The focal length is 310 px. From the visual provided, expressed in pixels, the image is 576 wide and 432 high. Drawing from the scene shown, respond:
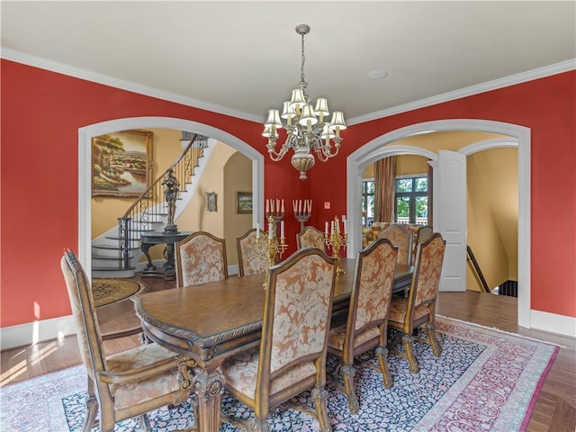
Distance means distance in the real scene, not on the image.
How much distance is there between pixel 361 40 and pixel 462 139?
377cm

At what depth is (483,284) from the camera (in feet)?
21.5

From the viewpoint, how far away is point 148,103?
3.84 m

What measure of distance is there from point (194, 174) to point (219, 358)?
6108mm

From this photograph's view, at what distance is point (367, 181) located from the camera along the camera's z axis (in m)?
10.6

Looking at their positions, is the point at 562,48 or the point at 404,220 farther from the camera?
the point at 404,220

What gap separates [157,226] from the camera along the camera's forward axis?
6840 millimetres

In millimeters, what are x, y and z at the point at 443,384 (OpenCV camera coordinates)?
(1163, 1264, 2328)

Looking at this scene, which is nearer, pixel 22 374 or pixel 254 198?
pixel 22 374

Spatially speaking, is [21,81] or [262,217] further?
[262,217]

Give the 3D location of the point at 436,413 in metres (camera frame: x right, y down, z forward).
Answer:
(0.95, 1.27, 1.99)

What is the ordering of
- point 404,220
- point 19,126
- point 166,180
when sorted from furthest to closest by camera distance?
point 404,220 → point 166,180 → point 19,126

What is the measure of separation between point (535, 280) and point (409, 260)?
1360mm

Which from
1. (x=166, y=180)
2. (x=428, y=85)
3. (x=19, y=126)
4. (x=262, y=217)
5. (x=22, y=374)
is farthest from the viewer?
(x=166, y=180)

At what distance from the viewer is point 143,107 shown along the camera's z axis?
380cm

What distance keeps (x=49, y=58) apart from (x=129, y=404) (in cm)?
335

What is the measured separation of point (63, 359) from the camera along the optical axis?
9.09ft

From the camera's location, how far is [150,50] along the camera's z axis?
289 cm

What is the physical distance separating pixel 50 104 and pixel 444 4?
3.70 meters

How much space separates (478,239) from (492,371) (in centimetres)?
502

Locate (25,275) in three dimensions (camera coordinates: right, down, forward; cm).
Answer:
(-259, 59, 307)

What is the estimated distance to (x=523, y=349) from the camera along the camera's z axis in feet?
9.53

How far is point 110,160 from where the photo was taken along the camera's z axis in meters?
6.90
